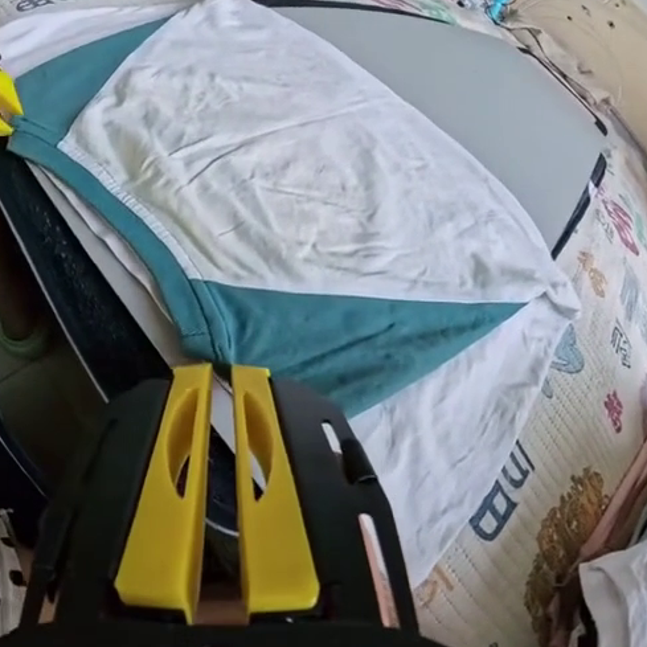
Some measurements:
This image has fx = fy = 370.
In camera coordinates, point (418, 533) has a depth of 9.8 inches.
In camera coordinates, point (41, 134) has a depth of 9.0 inches.
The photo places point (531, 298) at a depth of 14.7 inches.
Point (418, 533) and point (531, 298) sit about 10.4 inches from each other.
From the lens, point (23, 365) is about 24.7 inches away.
